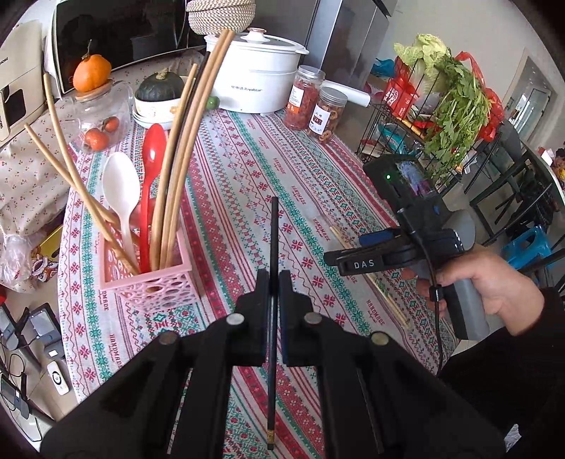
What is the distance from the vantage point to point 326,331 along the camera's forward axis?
0.233ft

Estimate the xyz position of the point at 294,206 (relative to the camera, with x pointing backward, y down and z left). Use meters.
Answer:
(-0.333, -0.025, -0.033)

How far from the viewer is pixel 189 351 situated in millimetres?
65

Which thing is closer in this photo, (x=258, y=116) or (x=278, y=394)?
(x=278, y=394)

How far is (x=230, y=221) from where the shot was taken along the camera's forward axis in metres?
0.295

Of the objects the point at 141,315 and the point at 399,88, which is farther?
the point at 399,88

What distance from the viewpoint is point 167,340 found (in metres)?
0.063

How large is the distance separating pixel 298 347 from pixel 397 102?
57.3 cm

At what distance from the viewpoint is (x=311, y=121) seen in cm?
42.7

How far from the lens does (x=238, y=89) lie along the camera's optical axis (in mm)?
397

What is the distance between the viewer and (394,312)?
247 mm

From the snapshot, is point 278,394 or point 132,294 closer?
point 132,294

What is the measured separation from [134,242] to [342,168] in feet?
1.264

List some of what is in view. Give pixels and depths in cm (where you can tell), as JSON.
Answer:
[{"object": "tablecloth", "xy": [247, 170], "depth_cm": 36.0}, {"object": "black chopstick", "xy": [273, 230]}, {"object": "pink basket", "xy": [152, 282]}, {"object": "white spoon", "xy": [122, 191], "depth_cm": 15.1}, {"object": "red spoon", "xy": [150, 170], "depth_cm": 15.6}]

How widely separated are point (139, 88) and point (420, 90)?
61.6cm

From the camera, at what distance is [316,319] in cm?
7.7

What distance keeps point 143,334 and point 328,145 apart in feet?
1.587

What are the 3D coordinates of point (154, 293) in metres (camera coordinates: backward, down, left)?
(-0.165, 0.063, 0.104)
